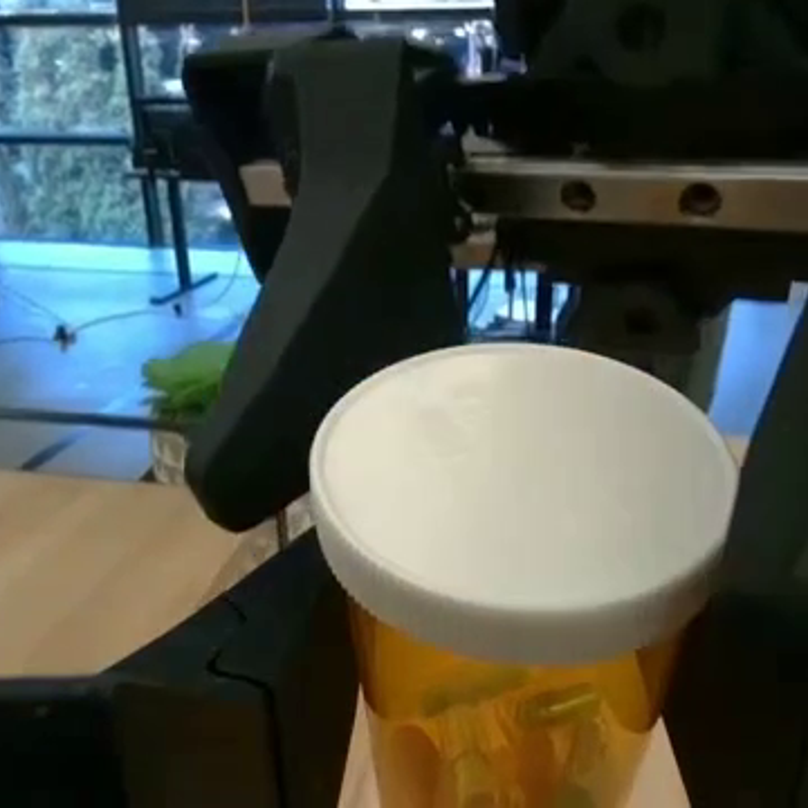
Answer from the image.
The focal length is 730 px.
Question: Going by the image alone, is the white cap at pixel 524,472 on the right or the left of the potted plant?
Answer: Right.

Question: Okay, so there's the potted plant. Is the white cap at pixel 524,472 closer to the camera than that, or farther?
Answer: Closer.

Question: Is the white cap at pixel 524,472 less than 76 mm wide from edge to edge?
Answer: Yes.

